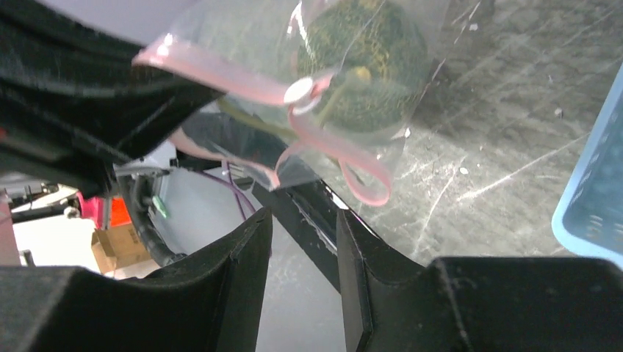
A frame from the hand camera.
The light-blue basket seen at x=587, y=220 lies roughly 226 millimetres from the fingertips.
